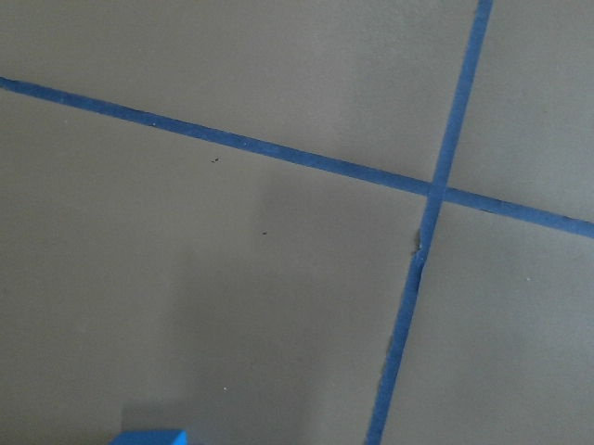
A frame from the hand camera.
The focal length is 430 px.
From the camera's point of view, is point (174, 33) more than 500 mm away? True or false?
false

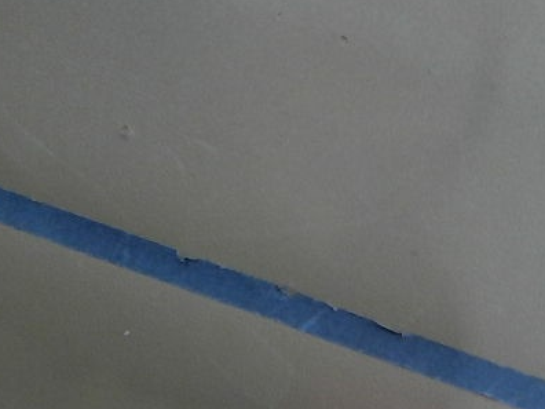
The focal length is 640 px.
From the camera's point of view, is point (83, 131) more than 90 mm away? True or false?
true

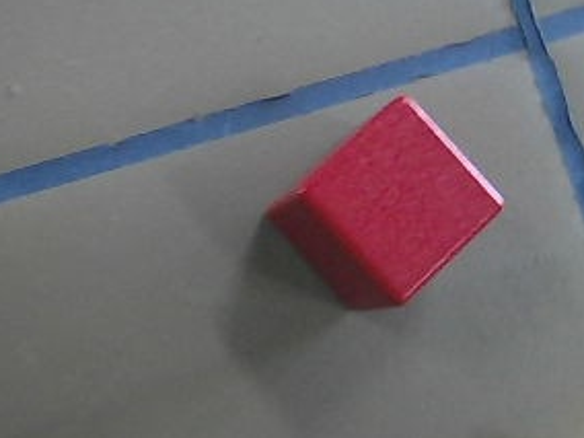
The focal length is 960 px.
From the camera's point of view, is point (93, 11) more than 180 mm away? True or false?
true

